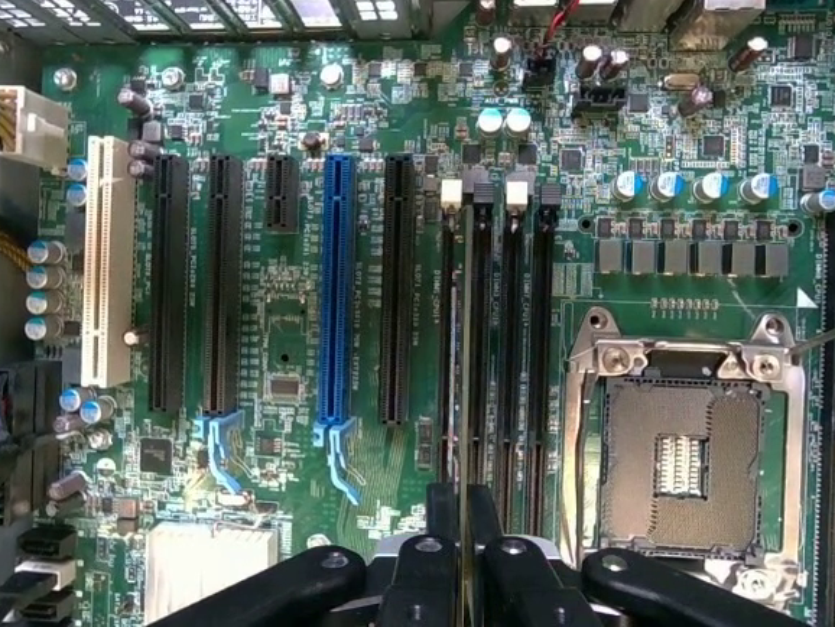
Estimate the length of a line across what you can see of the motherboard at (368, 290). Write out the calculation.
Actual size ≈ 27.2 cm
Edge pixels: (33, 293), (829, 286)
Apparent size = √((829 - 33)² + (293 - 286)²) = 796 px
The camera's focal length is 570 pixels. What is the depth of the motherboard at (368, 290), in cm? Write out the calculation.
Depth = focal length × actual size / apparent size = 570 × 27.2 / 796 = 19.5 cm
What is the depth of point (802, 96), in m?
0.18
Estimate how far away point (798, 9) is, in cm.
18.4
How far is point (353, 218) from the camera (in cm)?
19.7
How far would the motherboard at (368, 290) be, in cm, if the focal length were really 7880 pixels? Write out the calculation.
Depth = focal length × actual size / apparent size = 7880 × 27.2 / 796 = 269.3 cm
